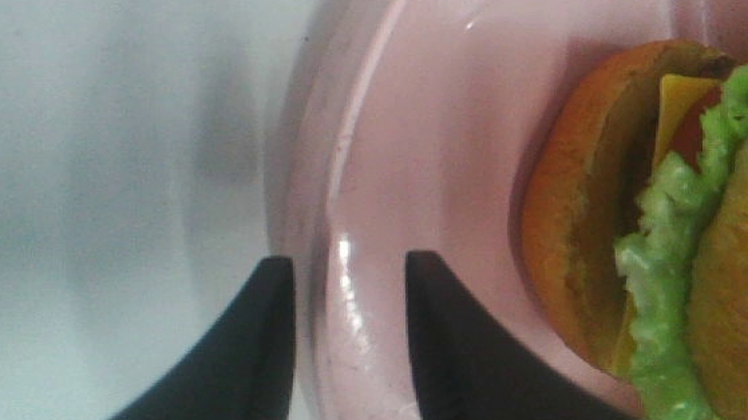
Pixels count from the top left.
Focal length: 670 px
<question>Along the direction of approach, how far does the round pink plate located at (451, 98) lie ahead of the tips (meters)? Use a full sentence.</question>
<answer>The gripper's remaining advance to be level with the round pink plate located at (451, 98) is 0.062 metres.</answer>
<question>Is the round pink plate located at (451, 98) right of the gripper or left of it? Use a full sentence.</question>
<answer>From the hand's current position, the round pink plate located at (451, 98) is to the right.</answer>
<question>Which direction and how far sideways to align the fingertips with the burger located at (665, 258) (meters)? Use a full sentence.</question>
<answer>The left-right offset of the burger located at (665, 258) with respect to the end effector is 0.079 metres right.</answer>
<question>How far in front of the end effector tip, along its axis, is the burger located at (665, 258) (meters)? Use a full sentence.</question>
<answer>Along the tool axis, the burger located at (665, 258) sits beyond the tool tip by 0.040 metres.</answer>
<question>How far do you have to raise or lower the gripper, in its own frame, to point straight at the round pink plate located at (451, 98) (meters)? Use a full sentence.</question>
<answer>In the gripper frame, the vertical correction needed to align with the round pink plate located at (451, 98) is 0.018 metres up.</answer>
